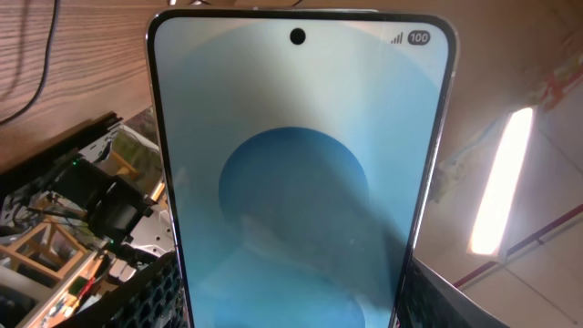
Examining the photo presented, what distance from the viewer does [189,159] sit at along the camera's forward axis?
0.075m

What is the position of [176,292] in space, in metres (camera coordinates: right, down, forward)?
(-0.037, 0.040, 0.093)

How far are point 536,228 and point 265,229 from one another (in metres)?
2.338

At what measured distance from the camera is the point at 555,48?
688mm

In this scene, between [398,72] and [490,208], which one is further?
[490,208]

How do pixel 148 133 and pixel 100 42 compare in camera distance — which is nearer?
pixel 100 42

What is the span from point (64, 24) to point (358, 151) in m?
0.344

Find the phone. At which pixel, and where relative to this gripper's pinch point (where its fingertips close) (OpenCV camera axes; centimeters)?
(291, 173), offset (0.1, -3.2, -1.9)

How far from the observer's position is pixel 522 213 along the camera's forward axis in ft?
6.146

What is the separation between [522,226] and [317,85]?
2.337m

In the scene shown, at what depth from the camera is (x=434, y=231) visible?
7.747 ft

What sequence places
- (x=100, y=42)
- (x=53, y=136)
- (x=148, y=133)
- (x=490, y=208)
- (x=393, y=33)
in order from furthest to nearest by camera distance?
(x=148, y=133), (x=490, y=208), (x=53, y=136), (x=100, y=42), (x=393, y=33)

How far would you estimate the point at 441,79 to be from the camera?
6.7cm

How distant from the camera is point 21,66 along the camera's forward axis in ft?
0.894

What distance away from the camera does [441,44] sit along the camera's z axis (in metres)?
0.064

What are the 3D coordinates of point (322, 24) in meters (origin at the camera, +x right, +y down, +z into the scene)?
(0.007, -0.030, 0.063)

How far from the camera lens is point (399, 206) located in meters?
0.079

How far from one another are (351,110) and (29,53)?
1.111 ft
